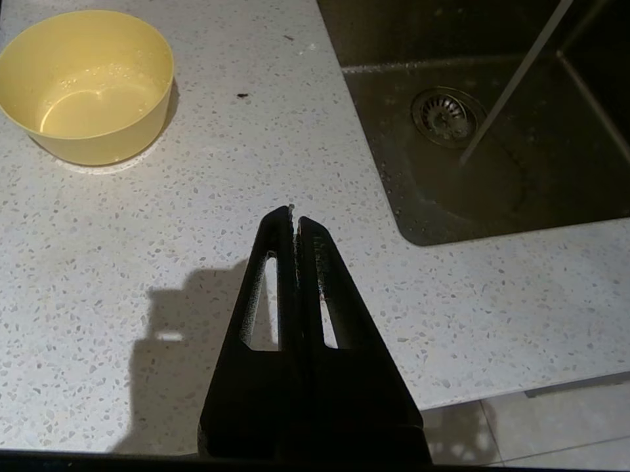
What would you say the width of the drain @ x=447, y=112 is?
About 10.0 centimeters.
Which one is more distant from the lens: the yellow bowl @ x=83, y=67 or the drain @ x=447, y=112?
The drain.
